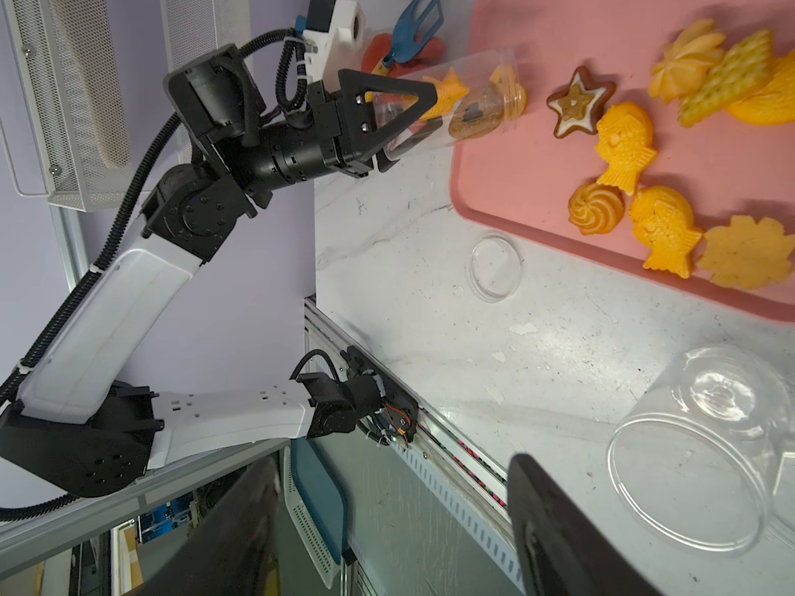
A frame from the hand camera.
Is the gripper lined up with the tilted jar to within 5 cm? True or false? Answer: false
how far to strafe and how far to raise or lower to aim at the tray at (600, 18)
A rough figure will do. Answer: 16 cm right and 13 cm up
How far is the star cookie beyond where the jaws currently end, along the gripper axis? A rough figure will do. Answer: roughly 24 cm
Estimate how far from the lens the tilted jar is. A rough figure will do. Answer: roughly 30 cm
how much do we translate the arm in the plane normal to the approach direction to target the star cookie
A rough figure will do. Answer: 15 cm right and 7 cm up
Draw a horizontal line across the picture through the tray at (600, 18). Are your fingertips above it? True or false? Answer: false
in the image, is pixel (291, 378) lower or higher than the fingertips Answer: higher
